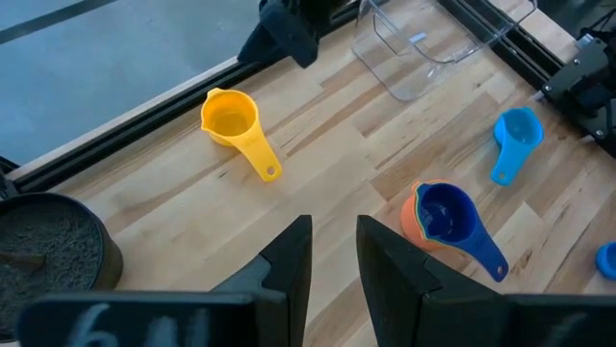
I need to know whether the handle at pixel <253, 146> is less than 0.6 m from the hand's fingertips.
Yes.
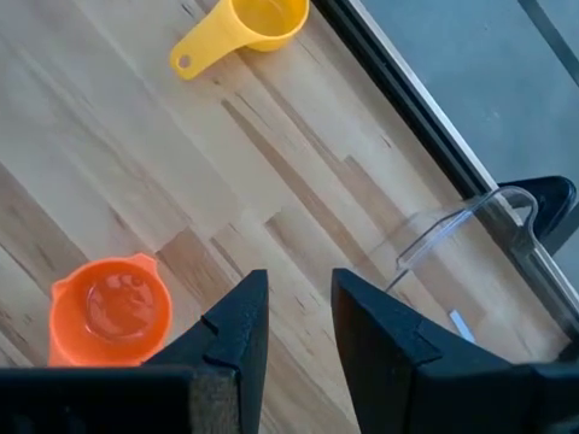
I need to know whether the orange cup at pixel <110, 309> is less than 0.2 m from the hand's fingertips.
No.
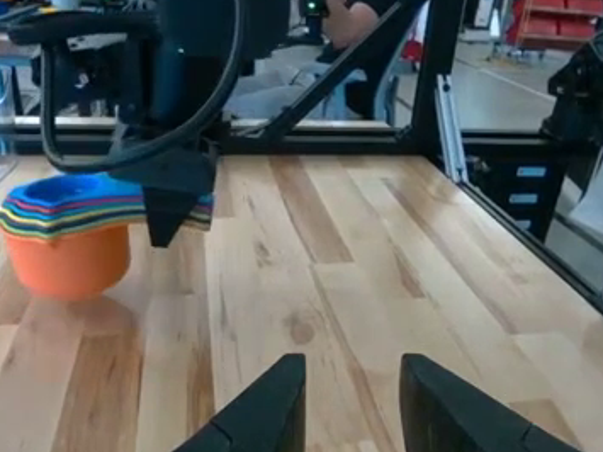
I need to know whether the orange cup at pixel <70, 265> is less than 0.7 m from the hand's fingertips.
Yes.
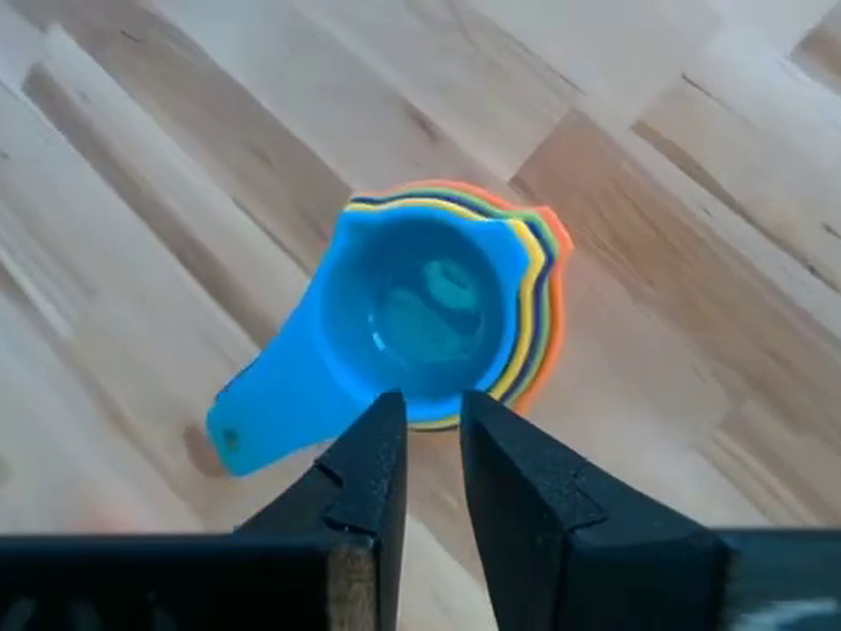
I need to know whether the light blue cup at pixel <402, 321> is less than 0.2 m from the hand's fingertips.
Yes.
